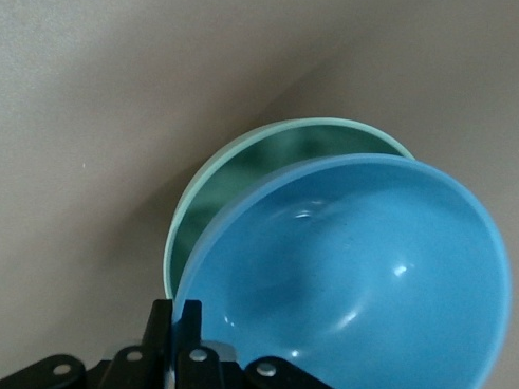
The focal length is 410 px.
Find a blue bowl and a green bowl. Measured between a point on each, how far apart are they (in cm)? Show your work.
Blue bowl: at (357, 269), depth: about 17.6 cm
Green bowl: at (275, 145), depth: about 19.5 cm
Difference across the image: about 6.3 cm
Depth difference = 19.5 - 17.6 = 1.9 cm
Straight-line distance = sqrt(difference across the image^2 + depth difference^2) = sqrt(6.3^2 + 1.9^2) = 6.6 cm
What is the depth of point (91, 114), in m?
0.210
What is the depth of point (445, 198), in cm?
15.0
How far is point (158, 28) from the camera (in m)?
0.203
